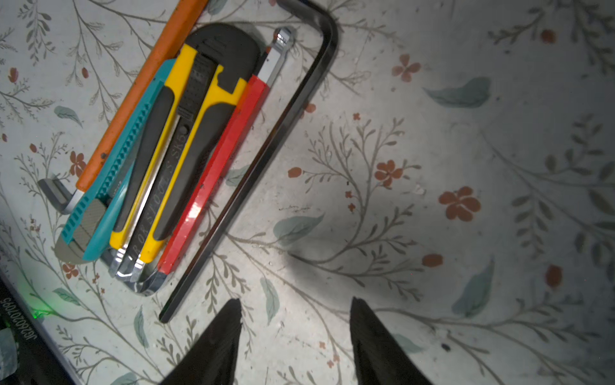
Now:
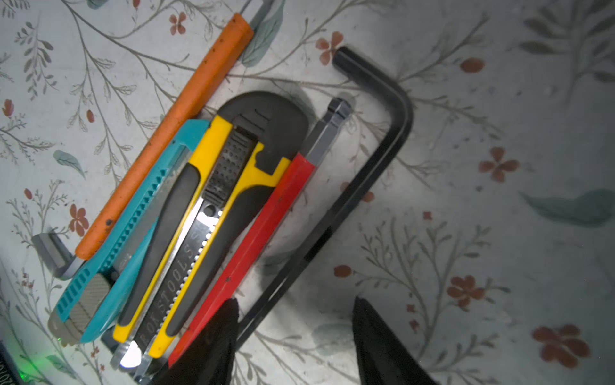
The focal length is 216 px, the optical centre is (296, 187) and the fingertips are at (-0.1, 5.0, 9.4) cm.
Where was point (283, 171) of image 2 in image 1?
[242, 91]
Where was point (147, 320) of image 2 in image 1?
[138, 231]
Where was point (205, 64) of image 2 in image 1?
[176, 11]
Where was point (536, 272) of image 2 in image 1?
[438, 149]
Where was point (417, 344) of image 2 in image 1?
[355, 222]
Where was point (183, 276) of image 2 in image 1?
[166, 187]
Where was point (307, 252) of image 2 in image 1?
[264, 156]
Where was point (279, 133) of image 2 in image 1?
[235, 57]
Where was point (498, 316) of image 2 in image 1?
[413, 189]
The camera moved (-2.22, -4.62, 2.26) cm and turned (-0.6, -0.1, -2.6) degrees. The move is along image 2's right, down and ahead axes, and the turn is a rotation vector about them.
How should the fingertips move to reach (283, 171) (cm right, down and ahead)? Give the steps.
In image 1: (242, 91)
Lens distortion: small, but non-square pixels can throw off triangulation
Depth by eye: about 9.8 cm
Right of the camera = (x - centre x) * depth / focal length = (283 - 296) * 9.8 / 216 = -0.6 cm
Down from the camera = (y - centre y) * depth / focal length = (171 - 187) * 9.8 / 216 = -0.7 cm
Offset = (right, down, depth) - fingertips = (-0.6, -0.7, 9.8) - (-0.1, 5.0, 9.4) = (-0.5, -5.7, 0.4) cm
Would the fingertips close on that exact spot? no
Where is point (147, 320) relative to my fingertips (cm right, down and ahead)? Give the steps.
In image 1: (138, 231)
Lens distortion: small
With the camera's turn undone = (138, 231) rotated by (0.6, 0.1, 2.6) degrees = (137, 221)
Disparity in y = 221 - 320 = -99 px
Pixels from centre = 221 - 187 = 34 px
Depth = (focal length * move down - pixels from centre * move ahead) / disparity = (216 * (-4.62) - 34 * 2.26) / (-99) = (-997.92 - 76.84) / (-99) = -1074.76 / (-99) = 10.9 cm
Right of the camera: about -7.5 cm
Down from the camera: about 6.3 cm
Offset = (right, down, depth) - fingertips = (-7.5, 6.3, 10.9) - (-0.1, 5.0, 9.4) = (-7.4, 1.3, 1.5) cm
Would the fingertips close on that exact spot? no
